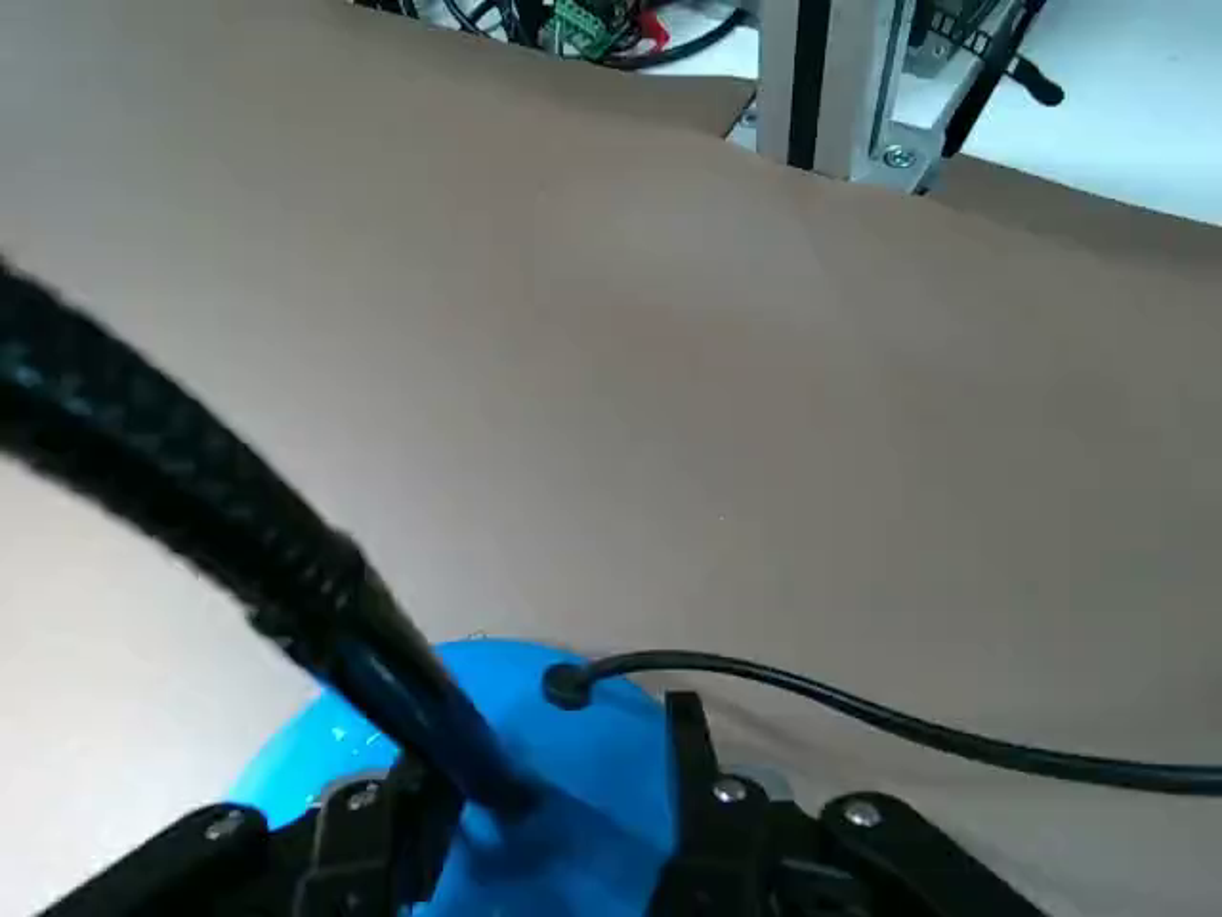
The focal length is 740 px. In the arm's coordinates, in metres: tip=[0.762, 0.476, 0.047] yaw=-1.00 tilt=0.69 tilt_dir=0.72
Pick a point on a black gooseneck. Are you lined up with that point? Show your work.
Black gooseneck: at (392, 652)
Spot straight below the gripper: (588, 740)
Gap right in the picture ~ -0.002 m
Gap up in the picture ~ -0.013 m (as if seen from straight overhead; perspective puts the point's pixel above the landing spot)
Picture right, in the arm's axes = (cos(yaw), sin(yaw)) = (cos(-1.00), sin(-1.00)) = (0.540, -0.841)
Picture up, in the arm's axes = (-sin(yaw), cos(yaw)) = (0.841, 0.540)
Move = gap right * picture right + gap up * picture up = -0.002 * (0.540, -0.841) + (-0.013) * (0.841, 0.540) = (-0.012, -0.005) m
Target = tip + move = (0.762, 0.476) + (-0.012, -0.005) = (0.750, 0.471) m
Length of the move = sqrt((-0.012)**2 + (-0.005)**2) = 0.013 m
Lined up (within 0.02 m)? 0.013 < 0.02, so yes
